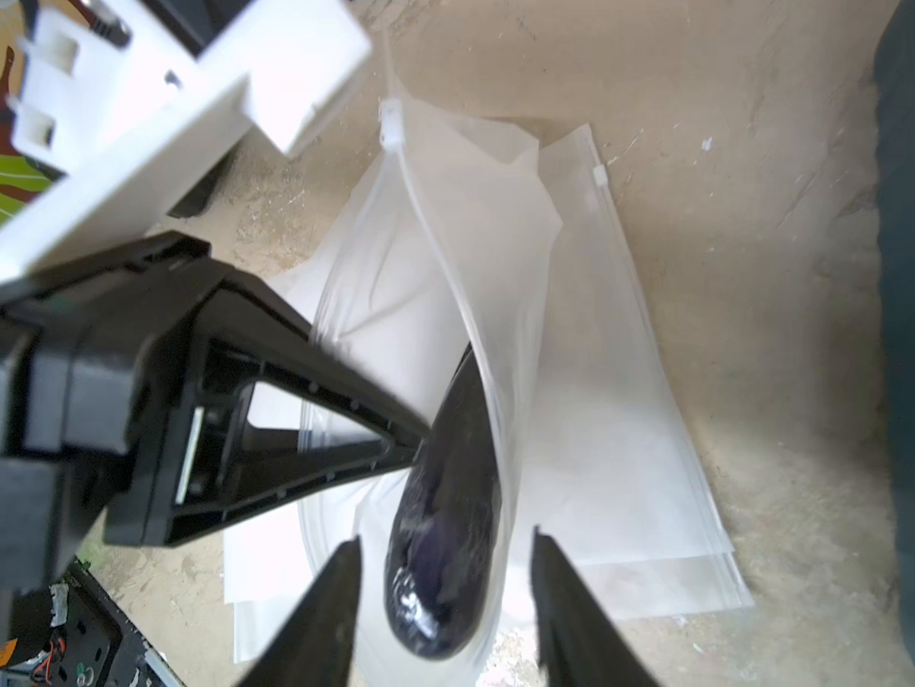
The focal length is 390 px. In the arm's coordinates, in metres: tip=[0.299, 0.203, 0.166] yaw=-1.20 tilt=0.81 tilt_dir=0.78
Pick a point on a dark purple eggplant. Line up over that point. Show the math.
Dark purple eggplant: at (432, 593)
Spot straight below the gripper: (467, 547)
Error right in the picture ~ -0.008 m
Error up in the picture ~ -0.011 m
Picture right, in the arm's axes = (cos(yaw), sin(yaw)) = (cos(-1.20), sin(-1.20)) = (0.362, -0.932)
Picture up, in the arm's axes = (-sin(yaw), cos(yaw)) = (0.932, 0.362)
Move = error right * picture right + error up * picture up = -0.008 * (0.362, -0.932) + (-0.011) * (0.932, 0.362) = (-0.013, 0.003) m
New position = tip + move = (0.299, 0.203) + (-0.013, 0.003) = (0.286, 0.206) m
Length of the move = sqrt((-0.013)**2 + 0.003**2) = 0.013 m
Lined up already (within 0.02 m)? 0.013 < 0.02, so yes
